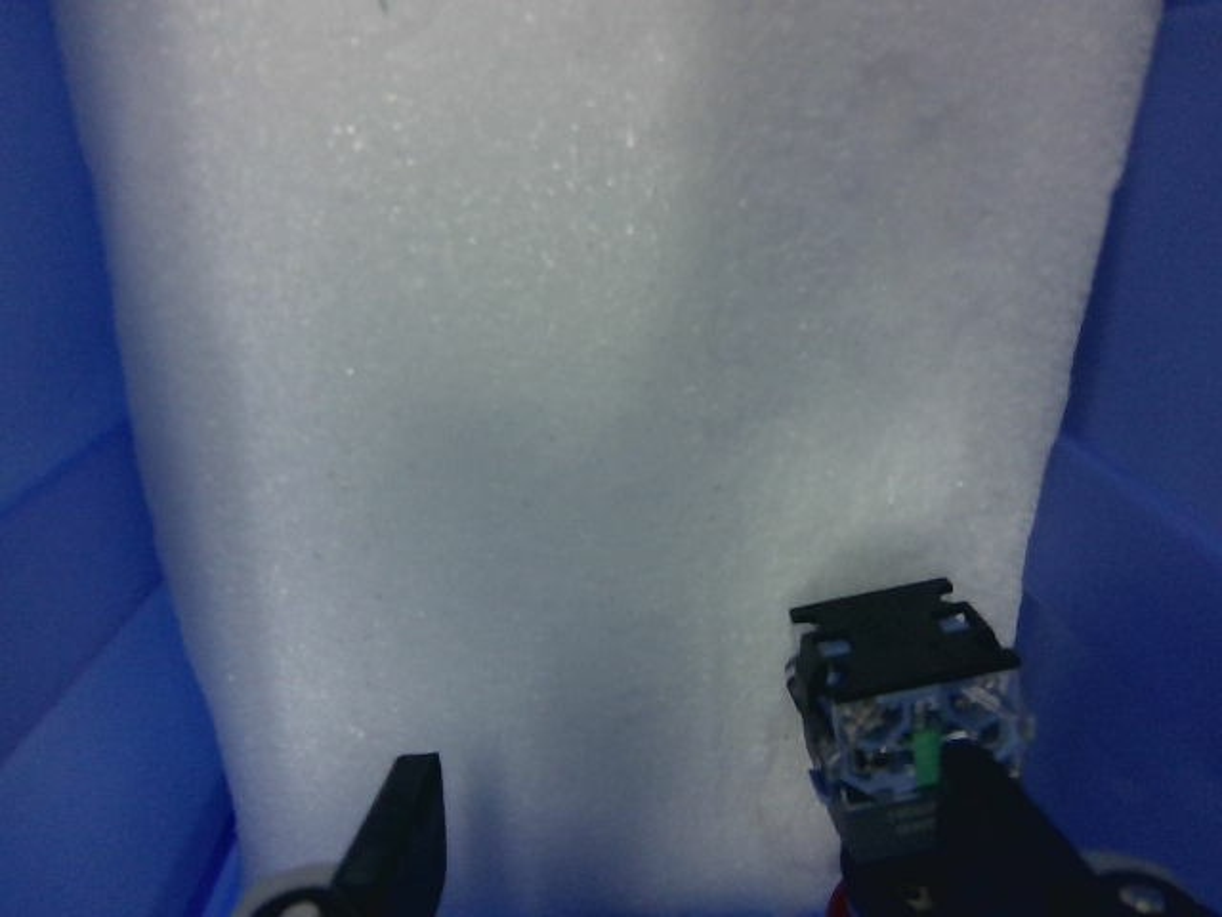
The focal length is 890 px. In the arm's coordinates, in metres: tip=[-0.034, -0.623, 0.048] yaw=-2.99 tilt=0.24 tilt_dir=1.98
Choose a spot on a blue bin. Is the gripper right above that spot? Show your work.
Blue bin: at (117, 826)
Going straight down, the gripper lands at: (661, 659)
Offset right in the picture ≈ -0.108 m
Offset up in the picture ≈ -0.014 m
Picture right, in the arm's axes = (cos(yaw), sin(yaw)) = (cos(-2.99), sin(-2.99)) = (-0.989, -0.151)
Picture up, in the arm's axes = (-sin(yaw), cos(yaw)) = (0.151, -0.989)
Move = offset right × picture right + offset up × picture up = -0.108 × (-0.989, -0.151) + (-0.014) × (0.151, -0.989) = (0.105, 0.030) m
Goal = tip + move = (-0.034, -0.623) + (0.105, 0.030) = (0.071, -0.593) m
Distance to move = √(0.105² + 0.030²) = 0.109 m
Lined up (within 0.02 m)? 0.109 ≥ 0.02, so no
